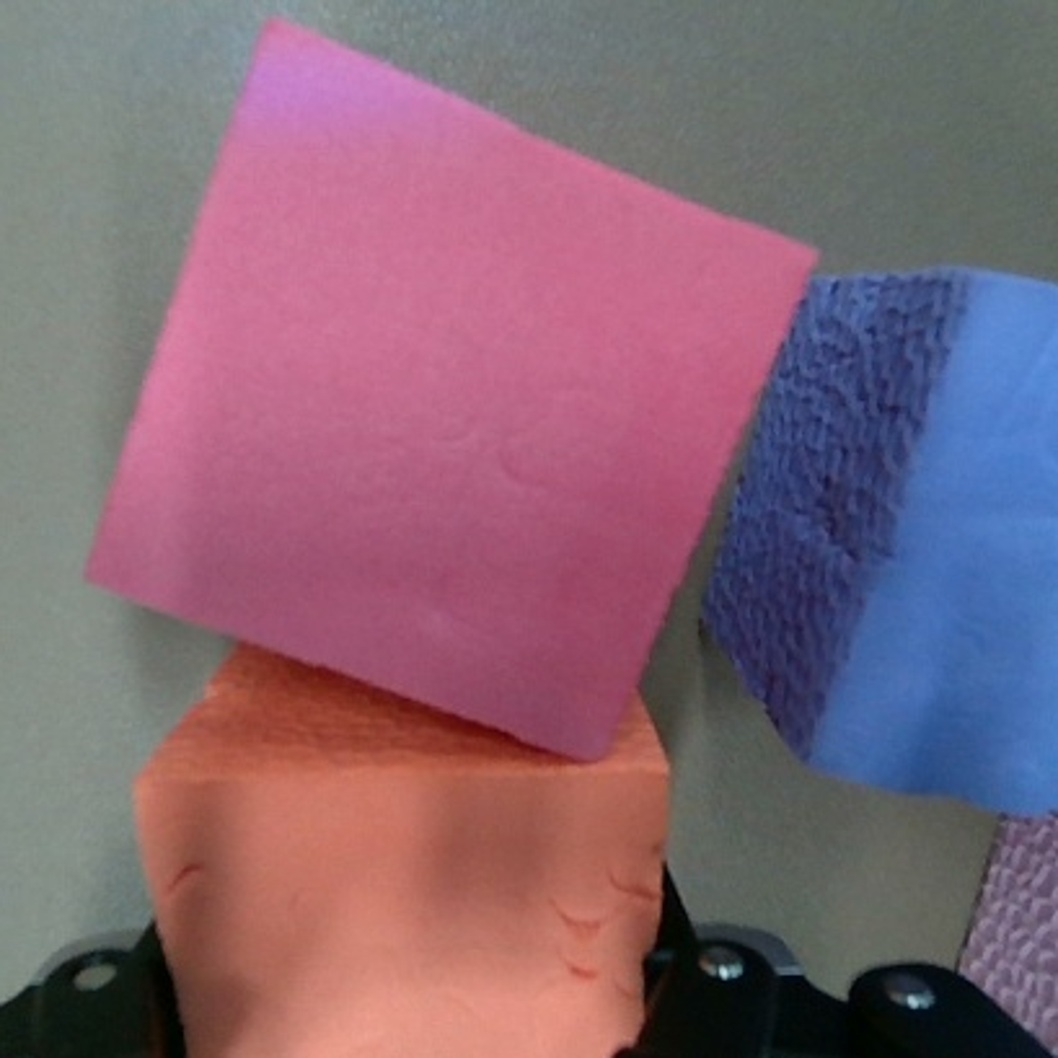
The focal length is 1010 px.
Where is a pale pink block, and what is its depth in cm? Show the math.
Pixel: (461, 366)
Endpoints: (177, 297), (701, 519)
Span in pixels = sqrt((701 - 177)^2 + (519 - 297)^2) = 569 px
Physical span ≈ 5.5 cm
Depth = focal length * physical span / span in pixels = 1010 * 5.5 / 569 = 9.8 cm
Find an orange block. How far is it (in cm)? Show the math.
Pixel: (410, 901)
Endpoints: (148, 880), (658, 880)
Span in pixels = 658 - 148 = 510 px
Physical span ≈ 5.4 cm
Depth = focal length * physical span / span in pixels = 1010 * 5.4 / 510 = 10.7 cm
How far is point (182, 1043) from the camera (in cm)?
11.1
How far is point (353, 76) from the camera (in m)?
0.091
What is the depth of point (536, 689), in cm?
10.1
